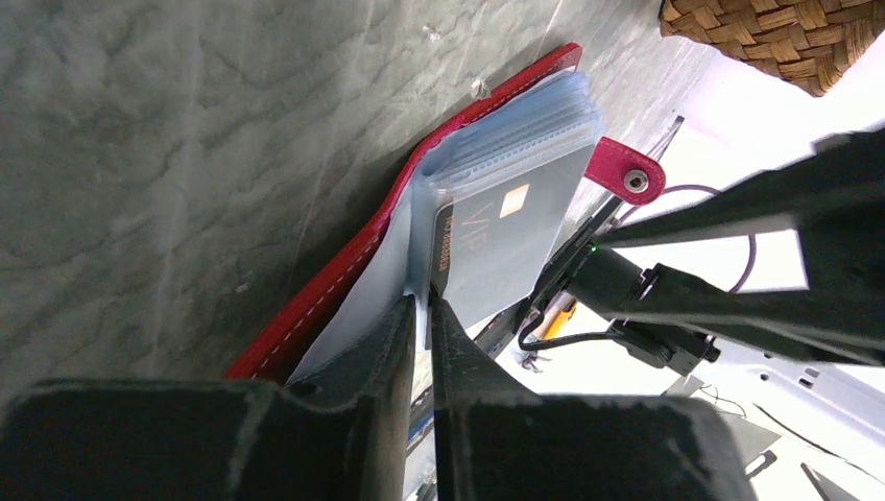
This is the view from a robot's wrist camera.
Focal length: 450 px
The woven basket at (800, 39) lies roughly 7.2 in from the fingertips.
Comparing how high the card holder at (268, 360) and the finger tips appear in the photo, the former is lower.
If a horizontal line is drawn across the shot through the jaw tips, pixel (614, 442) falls below it.
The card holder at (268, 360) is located 2.7 in from the end effector's fingertips.
